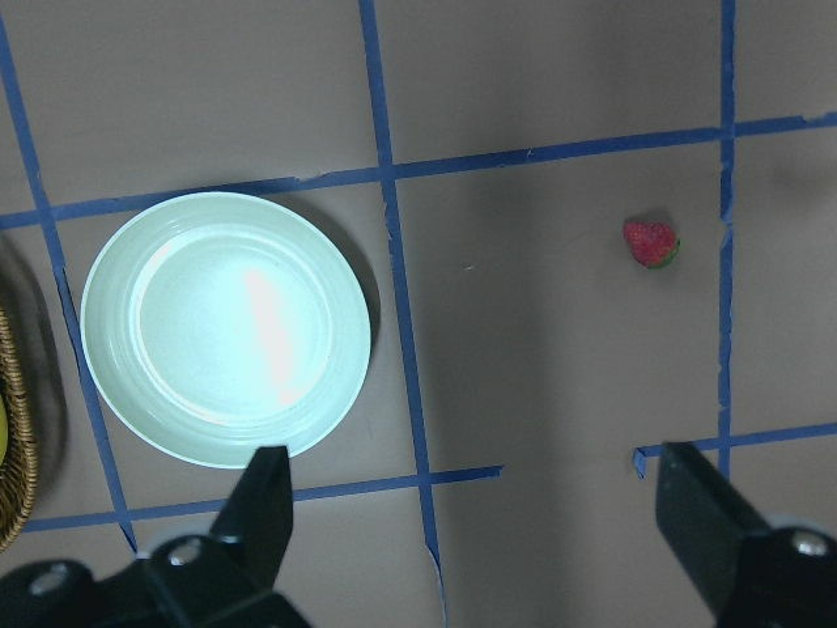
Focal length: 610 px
(1) Estimate how far the strawberry sits to the left or right of the gripper tips. I need it in cm.
Solution: 13.4 cm right.
(2) how much distance between gripper fingers and the pale green plate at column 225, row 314
I need it in cm.
Solution: 32.2 cm.
(3) remaining fingertip advance to the strawberry in cm?
Solution: 27.2 cm.
(4) Q: Based on the wrist camera image, which vertical direction must the end effector shift to point directly at the strawberry?
Solution: Up.
